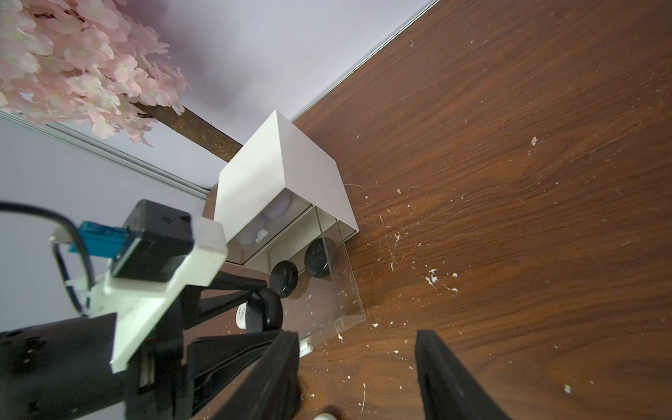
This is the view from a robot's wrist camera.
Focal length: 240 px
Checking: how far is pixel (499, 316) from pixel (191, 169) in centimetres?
My estimate is 96.0 cm.
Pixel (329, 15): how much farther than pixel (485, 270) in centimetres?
Around 24.2 cm deeper.
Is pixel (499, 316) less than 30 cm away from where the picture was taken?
yes
